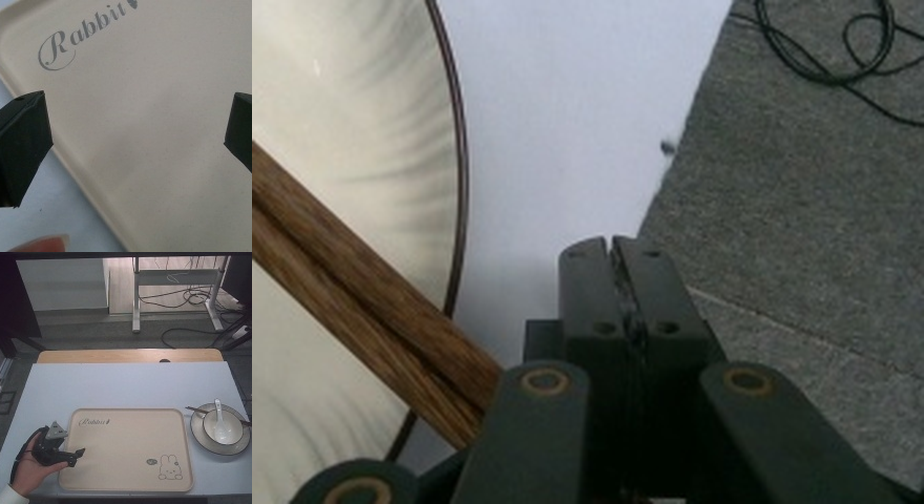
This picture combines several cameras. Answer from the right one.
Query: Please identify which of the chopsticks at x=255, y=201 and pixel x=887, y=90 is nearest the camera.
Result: the chopsticks at x=255, y=201
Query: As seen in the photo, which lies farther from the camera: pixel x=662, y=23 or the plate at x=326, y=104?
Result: pixel x=662, y=23
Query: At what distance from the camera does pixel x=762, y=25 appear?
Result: 88 cm
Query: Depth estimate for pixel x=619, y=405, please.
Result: 8 cm
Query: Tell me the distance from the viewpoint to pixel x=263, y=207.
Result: 10 cm
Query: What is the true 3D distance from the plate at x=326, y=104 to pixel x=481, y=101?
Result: 3 cm
